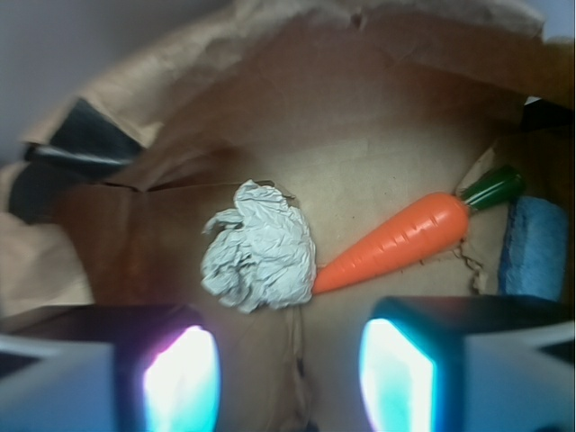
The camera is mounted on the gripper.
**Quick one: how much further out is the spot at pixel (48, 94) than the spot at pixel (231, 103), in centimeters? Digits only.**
6.3

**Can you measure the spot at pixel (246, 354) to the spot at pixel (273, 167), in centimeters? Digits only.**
11.4

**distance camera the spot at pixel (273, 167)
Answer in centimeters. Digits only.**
18.4

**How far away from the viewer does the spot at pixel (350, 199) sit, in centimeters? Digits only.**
17.8

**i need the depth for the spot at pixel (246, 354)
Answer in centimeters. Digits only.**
17.6

